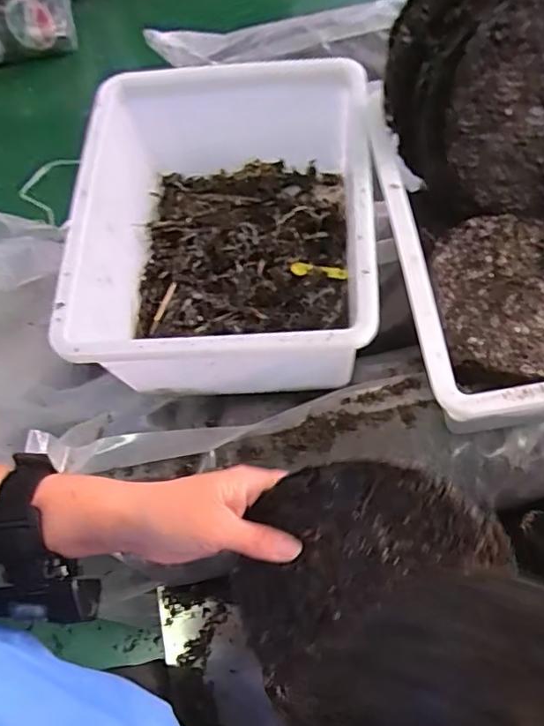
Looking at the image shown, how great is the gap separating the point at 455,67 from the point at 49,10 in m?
1.763

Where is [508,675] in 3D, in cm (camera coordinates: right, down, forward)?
(7.4, 9.7, 14.3)

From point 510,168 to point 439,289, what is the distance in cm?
13.7

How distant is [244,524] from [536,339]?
0.342m

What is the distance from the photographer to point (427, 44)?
0.555 metres

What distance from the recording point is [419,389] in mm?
559

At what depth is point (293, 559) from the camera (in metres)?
0.343

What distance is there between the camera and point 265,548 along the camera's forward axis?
34.0cm

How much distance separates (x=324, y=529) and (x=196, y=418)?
292 millimetres

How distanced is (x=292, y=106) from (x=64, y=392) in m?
0.602

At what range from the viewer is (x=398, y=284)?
658mm

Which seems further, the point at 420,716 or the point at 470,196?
the point at 470,196

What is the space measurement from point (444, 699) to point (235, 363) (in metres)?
0.379

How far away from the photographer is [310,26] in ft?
3.002

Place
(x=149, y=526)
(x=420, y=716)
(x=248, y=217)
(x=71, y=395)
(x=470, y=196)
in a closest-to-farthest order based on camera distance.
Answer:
(x=420, y=716) → (x=149, y=526) → (x=470, y=196) → (x=248, y=217) → (x=71, y=395)

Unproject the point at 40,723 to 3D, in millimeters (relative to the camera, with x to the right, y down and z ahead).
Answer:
(-102, 158, 224)

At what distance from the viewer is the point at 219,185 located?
732 mm

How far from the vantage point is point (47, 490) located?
35.2 cm

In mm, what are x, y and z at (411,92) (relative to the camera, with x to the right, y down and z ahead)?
(136, -231, 578)

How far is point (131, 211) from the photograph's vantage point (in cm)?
66.1

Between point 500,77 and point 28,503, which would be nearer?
point 28,503

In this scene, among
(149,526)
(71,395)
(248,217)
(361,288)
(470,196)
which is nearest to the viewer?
(149,526)
